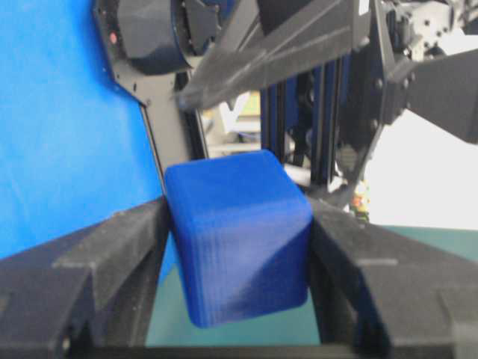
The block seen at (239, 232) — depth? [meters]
0.132 meters
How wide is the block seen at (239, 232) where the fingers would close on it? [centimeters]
3.8 centimeters
